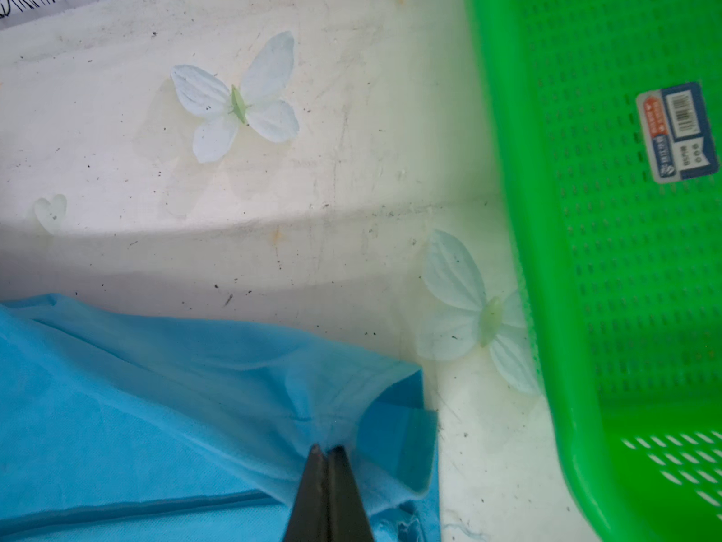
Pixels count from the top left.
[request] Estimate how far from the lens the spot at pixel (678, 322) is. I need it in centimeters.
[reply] 20.1 cm.
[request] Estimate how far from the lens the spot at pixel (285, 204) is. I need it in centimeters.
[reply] 22.7 cm.
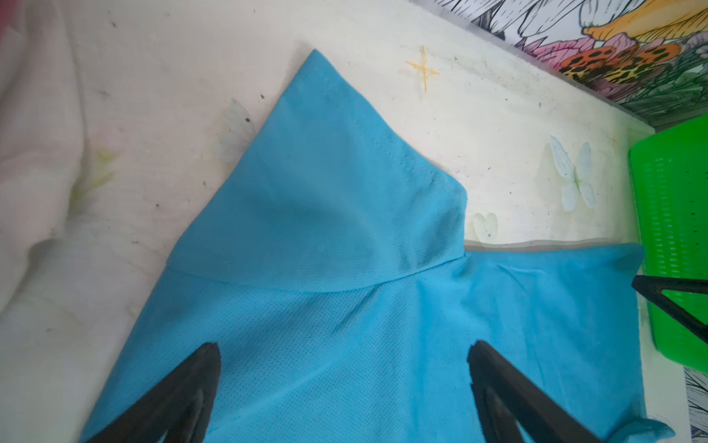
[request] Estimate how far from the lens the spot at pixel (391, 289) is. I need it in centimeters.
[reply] 16.9 cm.
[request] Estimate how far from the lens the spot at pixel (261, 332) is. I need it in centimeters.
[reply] 13.2 cm.
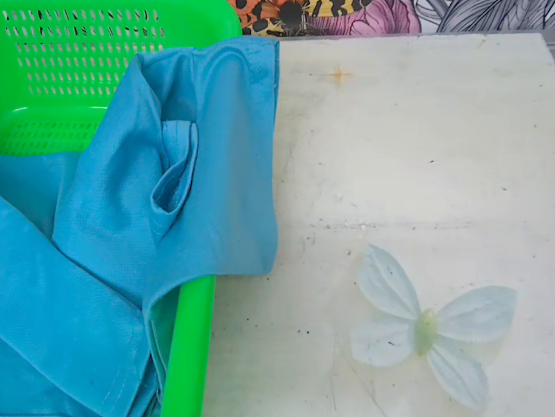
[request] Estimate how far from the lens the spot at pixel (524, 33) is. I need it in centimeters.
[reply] 46.0 cm.
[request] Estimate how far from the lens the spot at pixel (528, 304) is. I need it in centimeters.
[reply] 30.2 cm.
